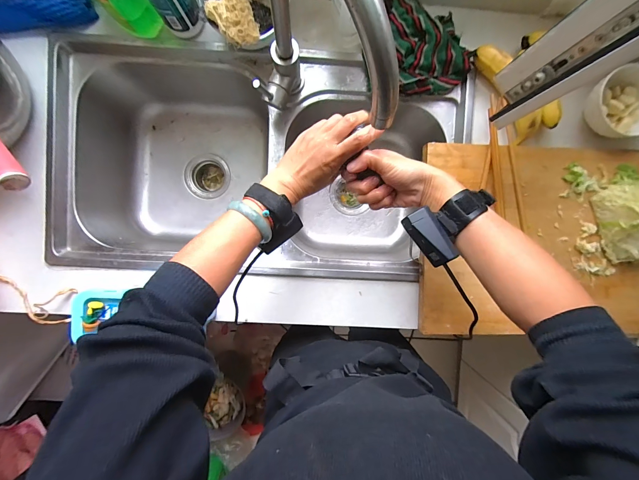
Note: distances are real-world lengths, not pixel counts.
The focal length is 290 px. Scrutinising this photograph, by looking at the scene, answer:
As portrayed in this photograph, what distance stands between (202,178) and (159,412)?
2.154 ft

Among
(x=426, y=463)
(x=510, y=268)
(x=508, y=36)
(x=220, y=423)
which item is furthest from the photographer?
(x=220, y=423)

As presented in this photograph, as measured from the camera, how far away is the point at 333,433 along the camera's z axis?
18.7cm

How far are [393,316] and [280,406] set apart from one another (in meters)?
0.260

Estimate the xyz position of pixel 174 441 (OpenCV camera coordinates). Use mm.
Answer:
(-101, 140, 201)

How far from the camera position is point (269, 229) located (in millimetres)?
349

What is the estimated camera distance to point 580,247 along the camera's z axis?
0.518 metres

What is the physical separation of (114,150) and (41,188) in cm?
16.2

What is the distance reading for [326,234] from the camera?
70.1cm

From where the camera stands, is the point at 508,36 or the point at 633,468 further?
the point at 508,36

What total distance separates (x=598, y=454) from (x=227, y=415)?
1.203 m

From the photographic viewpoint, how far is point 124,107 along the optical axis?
617 millimetres

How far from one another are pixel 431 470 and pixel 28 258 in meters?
0.681

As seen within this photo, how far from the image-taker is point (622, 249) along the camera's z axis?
1.644 ft

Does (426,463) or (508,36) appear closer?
(426,463)

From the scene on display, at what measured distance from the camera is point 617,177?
1.684 feet

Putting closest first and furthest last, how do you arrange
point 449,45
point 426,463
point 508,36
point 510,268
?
point 426,463 → point 510,268 → point 449,45 → point 508,36

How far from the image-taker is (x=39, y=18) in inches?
18.61

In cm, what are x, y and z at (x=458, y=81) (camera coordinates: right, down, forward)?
(24.9, -28.4, 52.2)

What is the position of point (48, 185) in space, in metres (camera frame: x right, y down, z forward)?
(-0.476, -0.096, 0.510)

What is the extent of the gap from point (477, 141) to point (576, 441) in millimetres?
472

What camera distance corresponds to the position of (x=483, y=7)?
52.8cm
